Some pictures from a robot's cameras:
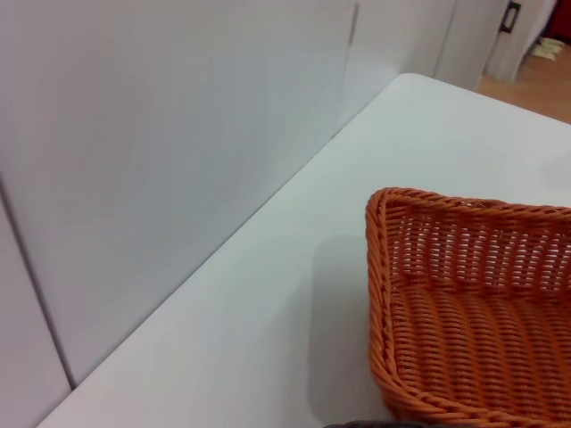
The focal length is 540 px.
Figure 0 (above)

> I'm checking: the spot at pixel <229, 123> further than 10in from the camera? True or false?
True
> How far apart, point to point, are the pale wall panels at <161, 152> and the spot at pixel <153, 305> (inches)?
Measured in 3D, the distance from the pale wall panels at <161, 152> to the spot at pixel <153, 305> is 5.7in.
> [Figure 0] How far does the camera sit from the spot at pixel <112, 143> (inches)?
The spot at pixel <112, 143> sits 13.0in from the camera.
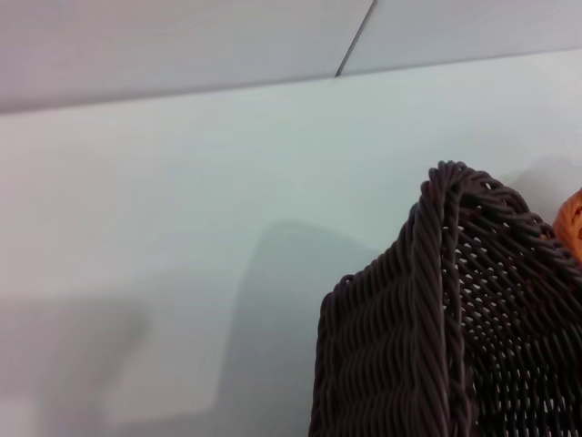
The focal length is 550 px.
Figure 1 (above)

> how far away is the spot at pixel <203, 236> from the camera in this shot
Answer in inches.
Along the camera's viewing axis, the spot at pixel <203, 236> is 15.2in out.
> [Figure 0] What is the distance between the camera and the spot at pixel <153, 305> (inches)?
The range from the camera to the spot at pixel <153, 305> is 18.0in.
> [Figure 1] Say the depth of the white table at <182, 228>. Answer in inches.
The distance between the lens and the white table at <182, 228> is 15.2in.
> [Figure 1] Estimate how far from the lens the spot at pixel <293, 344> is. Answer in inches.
Judging by eye, the spot at pixel <293, 344> is 14.3in from the camera.
